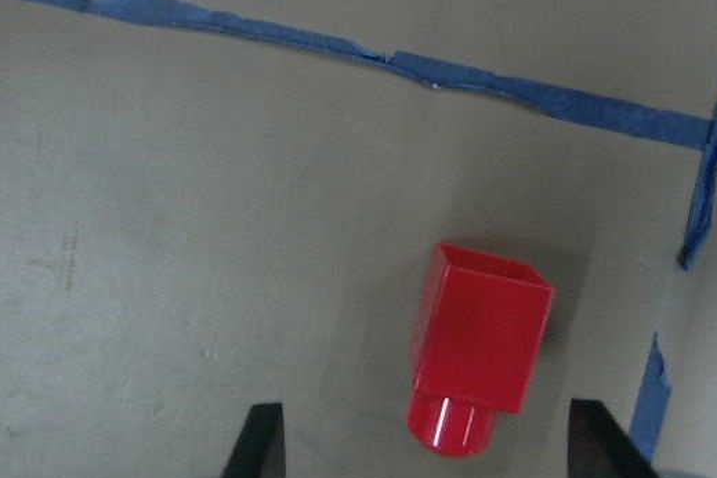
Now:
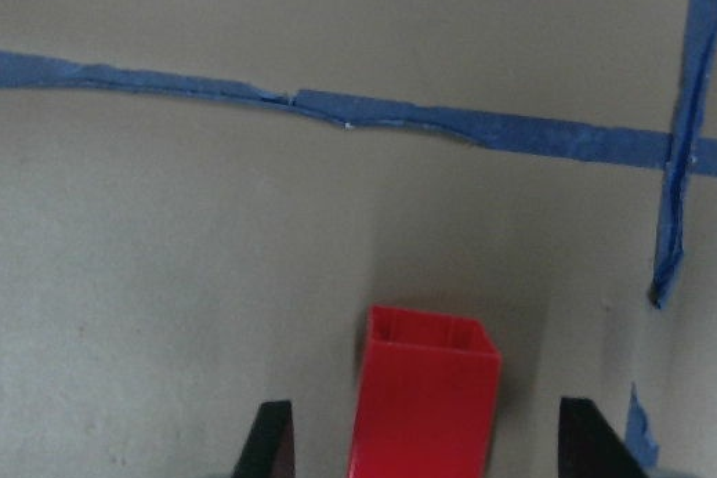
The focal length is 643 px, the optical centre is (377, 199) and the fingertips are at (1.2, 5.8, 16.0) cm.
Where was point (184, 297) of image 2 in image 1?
[278, 220]
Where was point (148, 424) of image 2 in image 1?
[236, 326]
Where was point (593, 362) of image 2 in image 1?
[623, 309]
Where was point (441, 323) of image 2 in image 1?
[500, 261]
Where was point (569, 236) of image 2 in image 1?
[615, 200]
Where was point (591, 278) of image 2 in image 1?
[630, 237]
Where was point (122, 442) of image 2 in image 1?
[211, 339]
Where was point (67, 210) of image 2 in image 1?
[184, 136]
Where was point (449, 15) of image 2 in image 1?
[531, 0]
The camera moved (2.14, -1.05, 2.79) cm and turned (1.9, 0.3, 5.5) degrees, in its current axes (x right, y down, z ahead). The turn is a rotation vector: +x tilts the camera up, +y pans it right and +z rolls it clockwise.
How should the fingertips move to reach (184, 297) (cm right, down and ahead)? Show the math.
Match in image 1: (278, 220)
Lens distortion: small
Corrected for the turn = (278, 220) rotated by (-1.9, -0.3, -5.5) degrees = (278, 251)
Shift in x = 278 - 184 = 94 px
Pixels from centre = 278 - 377 = -99 px
Depth = (focal length * move right - pixels from centre * move ahead) / shift = (643 * 2.14 - (-99) * 2.79) / 94 = (1376.02 - (-276.21)) / 94 = 1652.23 / 94 = 17.6 cm
Right of the camera = (x - centre x) * depth / focal length = (184 - 377) * 17.6 / 643 = -5.3 cm
Down from the camera = (y - centre y) * depth / focal length = (297 - 199) * 17.6 / 643 = 2.7 cm
Offset = (right, down, depth) - fingertips = (-5.3, 2.7, 17.6) - (1.2, 5.8, 16.0) = (-6.5, -3.1, 1.6) cm
Would closing now pinch that exact spot? no
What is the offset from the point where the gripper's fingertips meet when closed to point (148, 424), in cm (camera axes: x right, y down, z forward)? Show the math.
Match in image 1: (236, 326)
Lens distortion: small
Corrected for the turn = (236, 326) rotated by (-1.9, -0.3, -5.5) degrees = (245, 362)
Shift in x = 245 - 148 = 97 px
Pixels from centre = 245 - 377 = -132 px
Depth = (focal length * move right - pixels from centre * move ahead) / shift = (643 * 2.14 - (-132) * 2.79) / 97 = (1376.02 - (-368.28)) / 97 = 1744.3 / 97 = 18.0 cm
Right of the camera = (x - centre x) * depth / focal length = (148 - 377) * 18.0 / 643 = -6.4 cm
Down from the camera = (y - centre y) * depth / focal length = (424 - 199) * 18.0 / 643 = 6.3 cm
Offset = (right, down, depth) - fingertips = (-6.4, 6.3, 18.0) - (1.2, 5.8, 16.0) = (-7.6, 0.5, 2.0) cm
Would closing now pinch that exact spot? no
